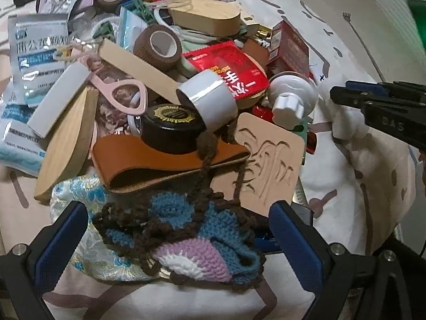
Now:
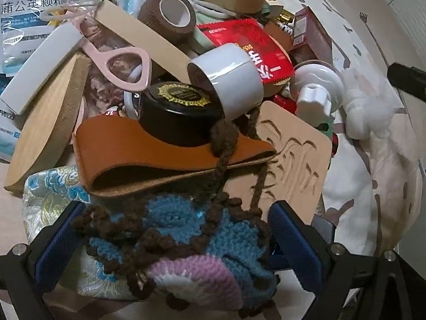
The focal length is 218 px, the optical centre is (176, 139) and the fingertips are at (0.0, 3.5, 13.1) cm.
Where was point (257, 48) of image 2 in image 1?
[234, 68]
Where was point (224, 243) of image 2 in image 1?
[211, 228]
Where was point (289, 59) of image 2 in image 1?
[264, 74]
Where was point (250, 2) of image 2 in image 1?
[228, 26]
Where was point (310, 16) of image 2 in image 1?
[285, 30]
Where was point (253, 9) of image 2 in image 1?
[231, 31]
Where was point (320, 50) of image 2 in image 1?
[295, 60]
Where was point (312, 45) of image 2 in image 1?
[285, 57]
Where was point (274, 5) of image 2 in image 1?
[251, 24]
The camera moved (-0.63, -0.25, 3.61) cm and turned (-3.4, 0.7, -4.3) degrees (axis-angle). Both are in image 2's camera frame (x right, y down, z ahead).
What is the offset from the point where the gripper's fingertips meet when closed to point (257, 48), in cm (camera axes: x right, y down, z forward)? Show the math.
Match in image 1: (234, 68)
Lens distortion: too large to triangulate
Depth ≈ 13.9 cm
Right of the camera ≈ 5.8 cm
Down from the camera ≈ -6.5 cm
From the fingertips = (right, down, depth) - fingertips = (5.8, -6.5, 13.9) - (0.0, 3.5, 13.1) = (5.8, -10.0, 0.8) cm
Between the fingers? no
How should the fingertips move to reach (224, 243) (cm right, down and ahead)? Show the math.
Match in image 1: (211, 228)
Lens distortion: too large to triangulate
Depth ≈ 9.1 cm
Right of the camera ≈ 2.2 cm
Down from the camera ≈ 4.8 cm
From the fingertips = (right, down, depth) - fingertips = (2.2, 4.8, 9.1) - (0.0, 3.5, 13.1) = (2.2, 1.3, -4.0) cm
Between the fingers? maybe
